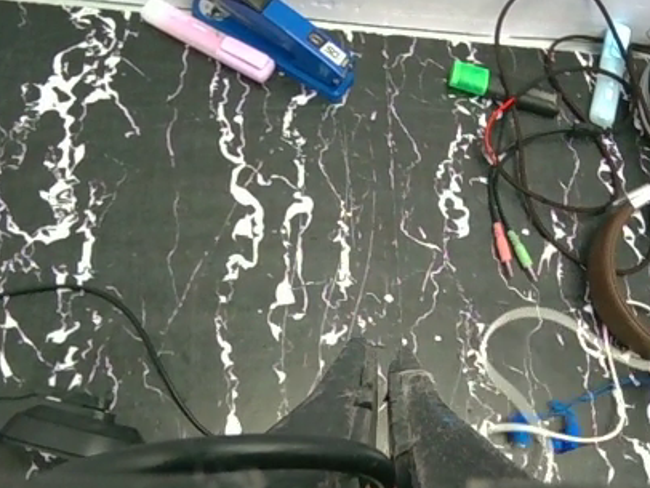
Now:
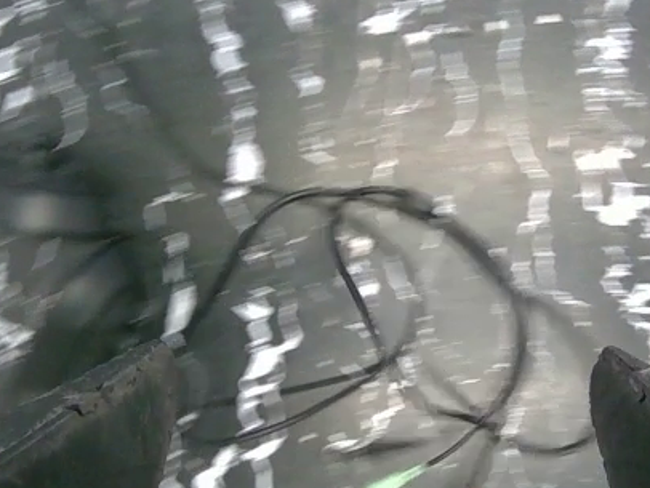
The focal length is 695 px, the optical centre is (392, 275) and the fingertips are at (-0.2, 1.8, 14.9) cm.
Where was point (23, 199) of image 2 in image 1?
[91, 440]
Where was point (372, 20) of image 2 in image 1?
[326, 335]
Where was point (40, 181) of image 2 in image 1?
[103, 430]
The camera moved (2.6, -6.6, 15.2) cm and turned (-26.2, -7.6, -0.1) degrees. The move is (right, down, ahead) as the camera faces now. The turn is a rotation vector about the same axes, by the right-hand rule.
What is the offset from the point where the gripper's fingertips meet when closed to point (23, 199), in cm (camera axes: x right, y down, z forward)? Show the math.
Same point in image 1: (91, 440)
Lens distortion: small
With the camera's turn undone = (91, 440) rotated by (26.2, 7.6, 0.1) degrees = (197, 115)
Disparity in x = 197 - 23 = 174 px
Pixels from centre = 197 - 392 = -195 px
Depth = (focal length * move right - pixels from centre * move ahead) / disparity = (695 * 2.6 - (-195) * 15.2) / 174 = (1807 - (-2964)) / 174 = 4771 / 174 = 27.4 cm
Right of the camera: about -14.7 cm
Down from the camera: about -3.0 cm
From the fingertips = (right, down, depth) - fingertips = (-14.7, -3.0, 27.4) - (-0.2, 1.8, 14.9) = (-14.5, -4.8, 12.5) cm
Is that point where the fingertips would close? no
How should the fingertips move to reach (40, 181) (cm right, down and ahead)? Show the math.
Same point in image 1: (103, 430)
Lens distortion: small
With the camera's turn undone = (103, 430) rotated by (26.2, 7.6, 0.1) degrees = (206, 106)
Disparity in x = 206 - 40 = 166 px
Pixels from centre = 206 - 392 = -186 px
Depth = (focal length * move right - pixels from centre * move ahead) / disparity = (695 * 2.6 - (-186) * 15.2) / 166 = (1807 - (-2827.2)) / 166 = 4634.2 / 166 = 27.9 cm
Right of the camera = (x - centre x) * depth / focal length = (40 - 392) * 27.9 / 695 = -14.1 cm
Down from the camera = (y - centre y) * depth / focal length = (181 - 275) * 27.9 / 695 = -3.8 cm
From the fingertips = (right, down, depth) - fingertips = (-14.1, -3.8, 27.9) - (-0.2, 1.8, 14.9) = (-13.9, -5.6, 13.0) cm
Is that point where the fingertips would close? no
